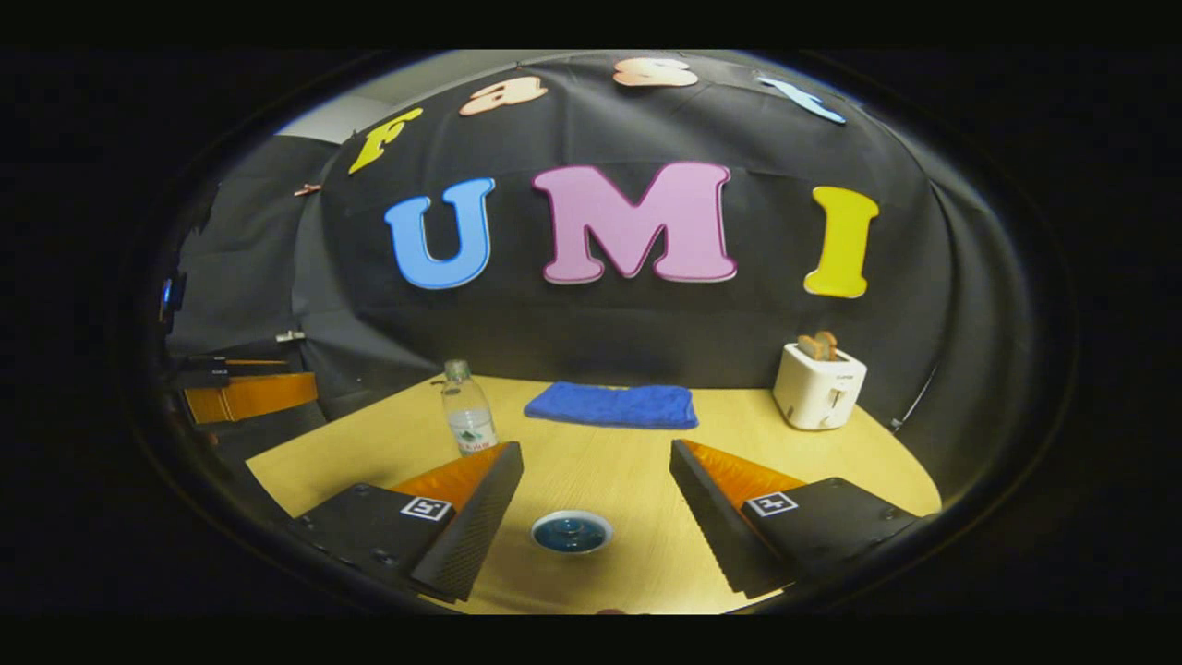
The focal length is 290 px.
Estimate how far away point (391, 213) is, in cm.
65.0
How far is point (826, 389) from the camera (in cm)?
37.6
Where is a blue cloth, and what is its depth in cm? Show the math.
Pixel: (654, 407)
Edges: (531, 402), (693, 408)
Span in pixels = sqrt((693 - 531)**2 + (408 - 402)**2) = 162 px
True span ~ 34.4 cm
Distance = focal length * true span / span in pixels = 290 * 34.4 / 162 = 61.6 cm
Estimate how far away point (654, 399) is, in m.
0.601
